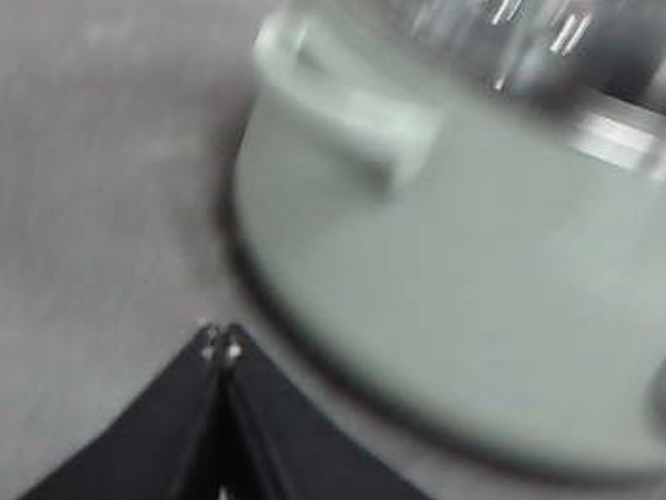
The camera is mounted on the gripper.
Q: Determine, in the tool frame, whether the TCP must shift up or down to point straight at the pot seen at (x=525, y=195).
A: down
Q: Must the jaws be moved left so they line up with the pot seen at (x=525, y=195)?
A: no
